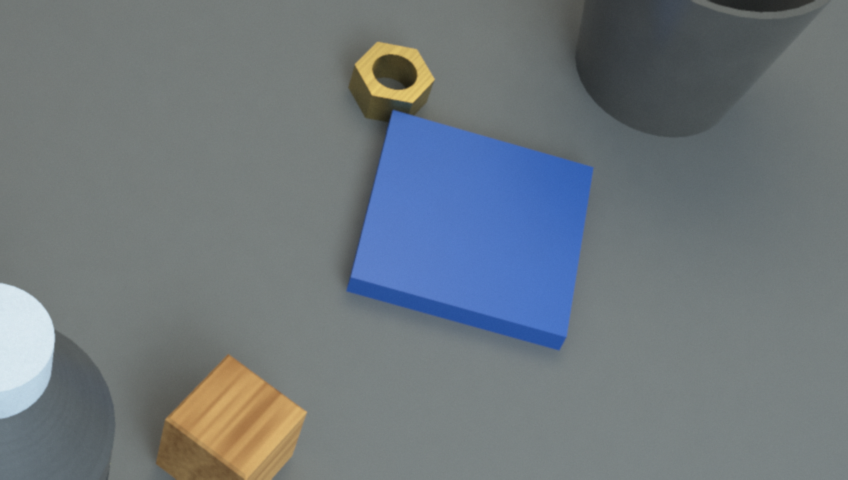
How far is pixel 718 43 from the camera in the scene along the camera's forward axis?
0.628m

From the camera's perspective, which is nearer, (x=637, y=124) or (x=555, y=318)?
(x=555, y=318)

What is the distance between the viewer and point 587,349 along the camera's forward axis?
2.050ft

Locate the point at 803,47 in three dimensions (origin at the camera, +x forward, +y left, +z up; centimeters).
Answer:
(73.2, -15.3, 7.7)

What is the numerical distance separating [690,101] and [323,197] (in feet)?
0.458

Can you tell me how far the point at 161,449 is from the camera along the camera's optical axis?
0.555 metres

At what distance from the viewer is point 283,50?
671mm

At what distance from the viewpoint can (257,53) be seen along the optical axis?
2.191 ft

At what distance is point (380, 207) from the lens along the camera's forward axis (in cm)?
62.9

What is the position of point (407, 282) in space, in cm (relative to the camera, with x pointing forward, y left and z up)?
(61.3, 0.6, -1.4)

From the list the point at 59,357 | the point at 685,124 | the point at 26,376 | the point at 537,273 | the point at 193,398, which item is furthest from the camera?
the point at 685,124

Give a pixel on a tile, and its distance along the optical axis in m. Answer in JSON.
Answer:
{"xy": [473, 231], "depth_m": 0.632}

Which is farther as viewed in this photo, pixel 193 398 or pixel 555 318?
pixel 555 318

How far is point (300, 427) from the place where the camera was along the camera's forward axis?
559 millimetres

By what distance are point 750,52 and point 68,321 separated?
25.1 centimetres

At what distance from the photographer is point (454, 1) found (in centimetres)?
70.4

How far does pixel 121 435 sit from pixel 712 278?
8.71 inches

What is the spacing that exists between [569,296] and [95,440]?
0.218 meters
